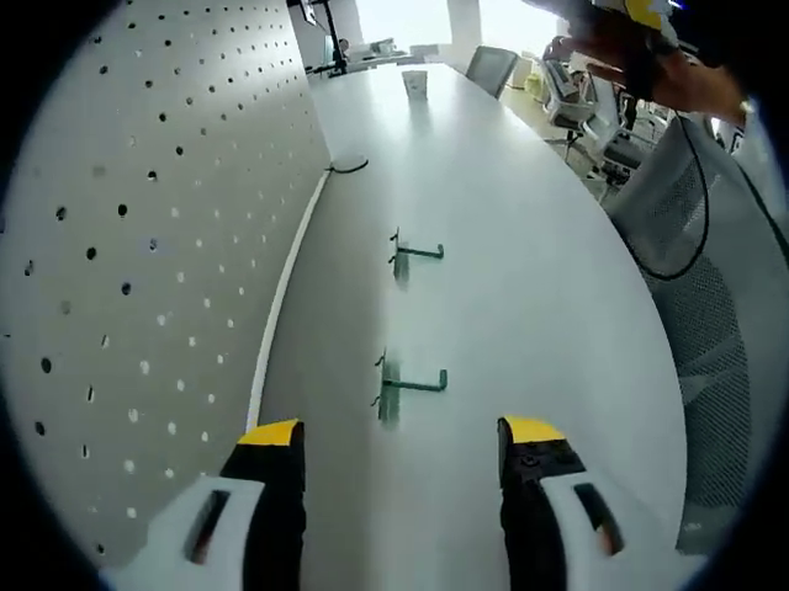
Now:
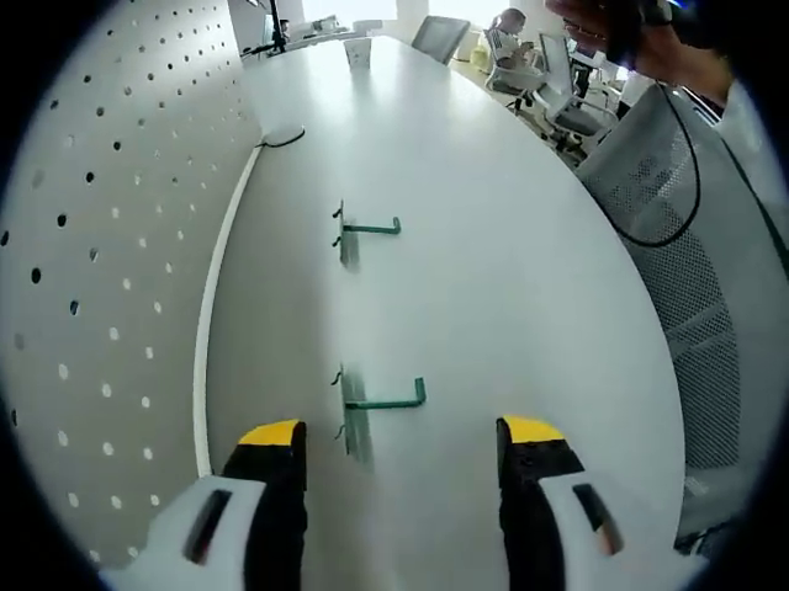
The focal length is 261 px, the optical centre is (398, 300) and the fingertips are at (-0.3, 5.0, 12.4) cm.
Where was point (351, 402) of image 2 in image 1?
[388, 380]
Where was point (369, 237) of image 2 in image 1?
[418, 258]
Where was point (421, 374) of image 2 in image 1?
[445, 367]
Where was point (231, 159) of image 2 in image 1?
[297, 179]
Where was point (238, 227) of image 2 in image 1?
[306, 246]
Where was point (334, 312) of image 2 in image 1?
[384, 313]
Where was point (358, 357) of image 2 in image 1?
[398, 346]
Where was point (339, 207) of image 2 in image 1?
[396, 232]
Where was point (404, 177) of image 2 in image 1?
[452, 209]
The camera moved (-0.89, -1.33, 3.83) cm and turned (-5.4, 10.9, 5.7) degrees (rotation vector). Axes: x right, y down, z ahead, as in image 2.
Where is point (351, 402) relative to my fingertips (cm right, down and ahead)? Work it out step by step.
Same point in image 1: (388, 380)
Lens distortion: too large to triangulate
Estimated depth ≈ 12.3 cm
Right of the camera ≈ -2.4 cm
Down from the camera ≈ 5.2 cm
Offset = (right, down, depth) − fingertips = (-2.4, 5.2, 12.3) − (-0.3, 5.0, 12.4) = (-2.1, 0.2, -0.1) cm
Would closing now pinch that exact spot? maybe
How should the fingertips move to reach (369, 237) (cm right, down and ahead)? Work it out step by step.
Same point in image 1: (418, 258)
Lens distortion: small
Corrected for the turn = (418, 258) rotated by (5.4, -10.9, -5.7) degrees = (362, 233)
Parallax in x = 362 − 369 = -7 px, too small to triangulate
Estimated depth ≈ 17.3 cm
Right of the camera = (x − centre x) × depth / focal length = (369 − 398) × 17.3 / 261 = -1.9 cm
Down from the camera = (y − centre y) × depth / focal length = (237 − 300) × 17.3 / 261 = -4.2 cm
Offset = (right, down, depth) − fingertips = (-1.9, -4.2, 17.3) − (-0.3, 5.0, 12.4) = (-1.6, -9.2, 4.9) cm
Would closing now pinch that exact spot? no
